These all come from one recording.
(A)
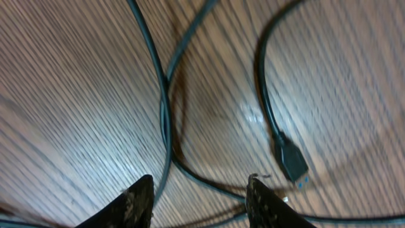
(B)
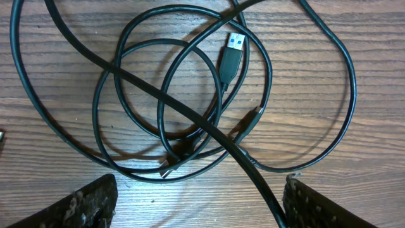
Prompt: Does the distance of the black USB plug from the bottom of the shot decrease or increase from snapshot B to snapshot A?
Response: Decrease

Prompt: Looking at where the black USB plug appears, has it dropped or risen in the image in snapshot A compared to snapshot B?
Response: Dropped

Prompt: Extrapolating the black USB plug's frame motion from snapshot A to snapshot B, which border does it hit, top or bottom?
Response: Top

